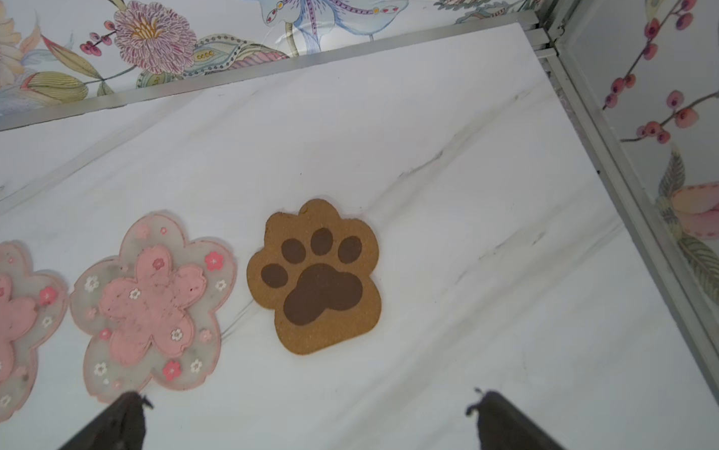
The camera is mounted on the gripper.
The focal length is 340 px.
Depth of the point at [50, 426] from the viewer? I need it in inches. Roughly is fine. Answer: 10
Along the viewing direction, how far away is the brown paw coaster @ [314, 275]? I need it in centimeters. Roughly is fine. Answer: 29
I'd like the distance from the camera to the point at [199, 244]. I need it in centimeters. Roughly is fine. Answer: 30
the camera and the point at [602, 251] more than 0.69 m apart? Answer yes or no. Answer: no
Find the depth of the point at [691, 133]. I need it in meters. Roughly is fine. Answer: 0.34
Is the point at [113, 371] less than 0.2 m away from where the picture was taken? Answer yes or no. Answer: no
